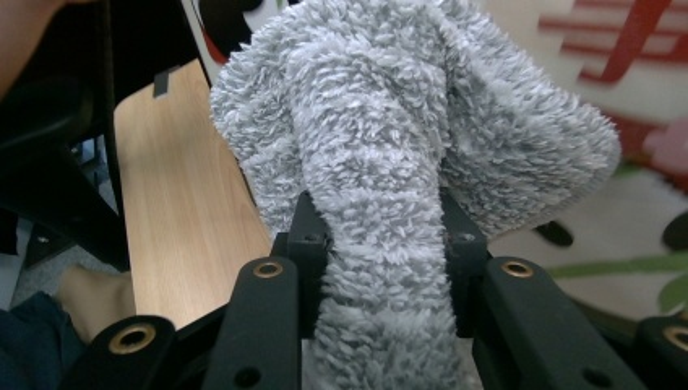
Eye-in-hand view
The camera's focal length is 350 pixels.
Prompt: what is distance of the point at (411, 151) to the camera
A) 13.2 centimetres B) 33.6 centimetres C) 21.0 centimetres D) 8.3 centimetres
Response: D

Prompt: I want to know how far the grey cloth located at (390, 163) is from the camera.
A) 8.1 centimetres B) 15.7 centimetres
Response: A

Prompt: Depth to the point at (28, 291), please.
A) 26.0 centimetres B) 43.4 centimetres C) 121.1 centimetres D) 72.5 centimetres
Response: C

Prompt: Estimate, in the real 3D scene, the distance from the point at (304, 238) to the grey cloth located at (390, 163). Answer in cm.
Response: 2.6 centimetres.

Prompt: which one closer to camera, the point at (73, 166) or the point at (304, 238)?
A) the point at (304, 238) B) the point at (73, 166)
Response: A

